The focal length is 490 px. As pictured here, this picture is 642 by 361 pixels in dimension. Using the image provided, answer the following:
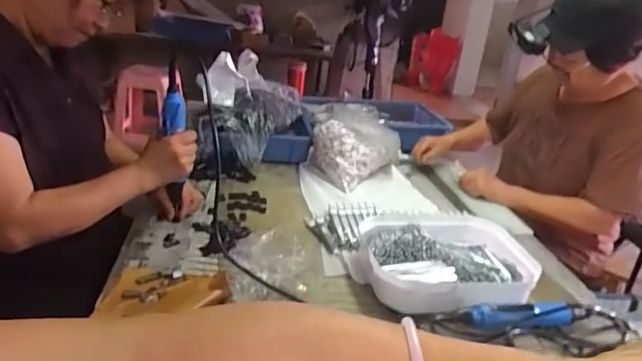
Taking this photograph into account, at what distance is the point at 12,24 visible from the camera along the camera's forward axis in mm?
825

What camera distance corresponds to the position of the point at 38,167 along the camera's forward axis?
0.79m

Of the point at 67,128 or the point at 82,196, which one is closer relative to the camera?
the point at 82,196

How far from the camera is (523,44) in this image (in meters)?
1.07

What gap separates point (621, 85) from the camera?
110.0 cm

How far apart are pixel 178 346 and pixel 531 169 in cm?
120.3

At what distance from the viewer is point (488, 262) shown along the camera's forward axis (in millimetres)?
869

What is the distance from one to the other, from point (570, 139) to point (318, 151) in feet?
2.03

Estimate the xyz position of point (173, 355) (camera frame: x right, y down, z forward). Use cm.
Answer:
(-7.0, 8.4, 23.4)

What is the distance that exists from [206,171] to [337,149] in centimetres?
32.2

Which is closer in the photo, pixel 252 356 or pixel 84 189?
pixel 252 356

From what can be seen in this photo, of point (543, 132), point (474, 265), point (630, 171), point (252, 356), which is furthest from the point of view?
point (543, 132)

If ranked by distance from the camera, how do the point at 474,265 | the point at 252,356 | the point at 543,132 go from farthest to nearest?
1. the point at 543,132
2. the point at 474,265
3. the point at 252,356

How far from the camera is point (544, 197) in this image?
1151 mm

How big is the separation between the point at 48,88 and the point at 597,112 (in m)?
1.16

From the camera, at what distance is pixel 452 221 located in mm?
952

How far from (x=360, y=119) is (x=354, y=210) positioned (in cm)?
32.0

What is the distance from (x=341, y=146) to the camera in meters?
1.20

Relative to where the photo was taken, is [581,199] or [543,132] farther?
[543,132]

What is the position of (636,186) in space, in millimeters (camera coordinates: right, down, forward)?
(678, 14, 1056)

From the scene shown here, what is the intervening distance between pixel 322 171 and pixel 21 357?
3.350 feet

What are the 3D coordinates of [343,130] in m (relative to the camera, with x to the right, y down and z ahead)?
(0.054, -0.123, 1.203)

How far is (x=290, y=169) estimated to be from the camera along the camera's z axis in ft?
4.29
